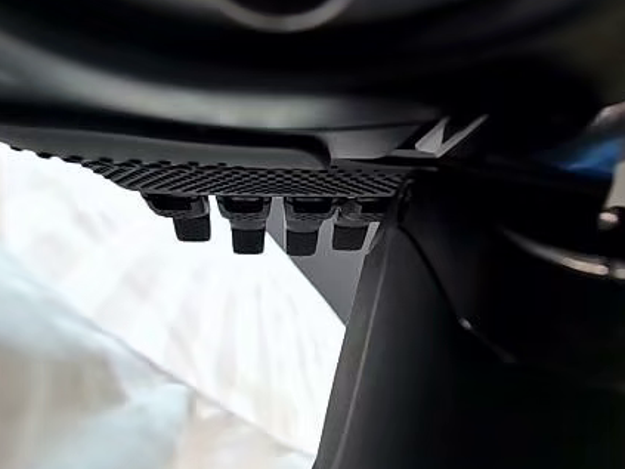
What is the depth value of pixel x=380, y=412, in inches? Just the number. 2.4
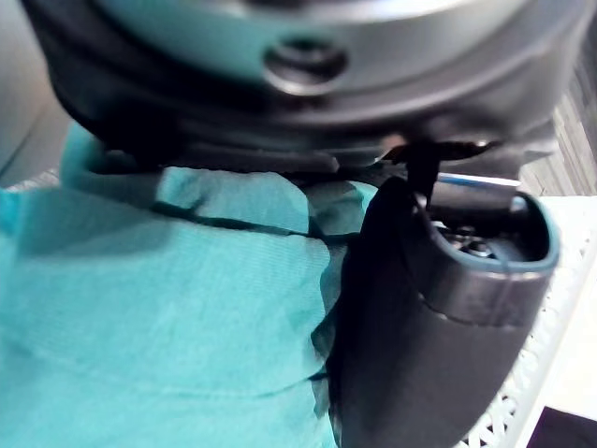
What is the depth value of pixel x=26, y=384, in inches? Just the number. 1.6
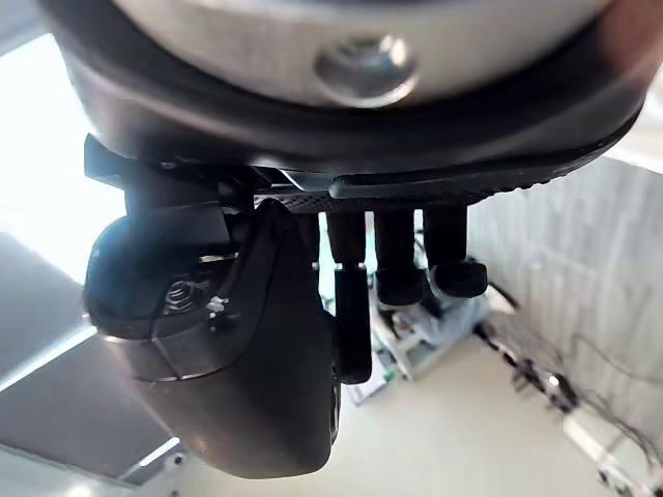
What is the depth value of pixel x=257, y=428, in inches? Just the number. 2.4
